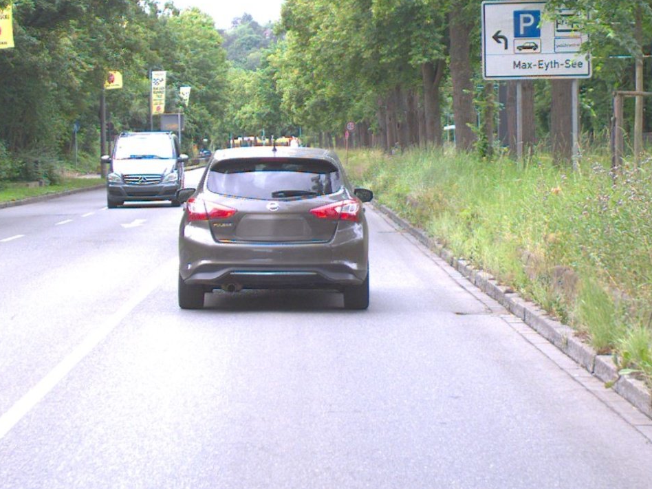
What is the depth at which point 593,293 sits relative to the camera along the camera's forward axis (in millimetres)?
18165

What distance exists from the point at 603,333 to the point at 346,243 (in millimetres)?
3860

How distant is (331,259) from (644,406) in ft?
22.8

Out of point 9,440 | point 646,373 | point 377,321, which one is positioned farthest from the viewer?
point 377,321

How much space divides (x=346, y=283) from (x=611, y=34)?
1138 cm

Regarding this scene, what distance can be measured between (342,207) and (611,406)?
275 inches

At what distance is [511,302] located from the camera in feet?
75.0

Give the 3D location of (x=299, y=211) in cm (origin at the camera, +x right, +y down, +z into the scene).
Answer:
(-23, -29, 2079)

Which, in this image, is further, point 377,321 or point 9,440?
point 377,321

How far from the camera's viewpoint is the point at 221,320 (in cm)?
2026

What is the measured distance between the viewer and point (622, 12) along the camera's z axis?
31.5 m

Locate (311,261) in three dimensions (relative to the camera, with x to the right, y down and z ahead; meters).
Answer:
(-0.13, 0.15, 20.64)

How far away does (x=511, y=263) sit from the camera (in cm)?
2497

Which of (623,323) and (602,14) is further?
(602,14)

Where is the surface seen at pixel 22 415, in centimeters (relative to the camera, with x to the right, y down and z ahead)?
(-172, 96, 1333)

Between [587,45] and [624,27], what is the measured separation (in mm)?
6593

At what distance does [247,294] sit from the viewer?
2091cm

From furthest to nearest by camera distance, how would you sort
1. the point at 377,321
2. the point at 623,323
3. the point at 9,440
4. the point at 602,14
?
the point at 602,14, the point at 377,321, the point at 623,323, the point at 9,440

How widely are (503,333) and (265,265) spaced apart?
96.7 inches

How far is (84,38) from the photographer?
79.4 m

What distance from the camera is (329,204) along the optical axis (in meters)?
20.7

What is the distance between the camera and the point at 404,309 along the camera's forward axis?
859 inches
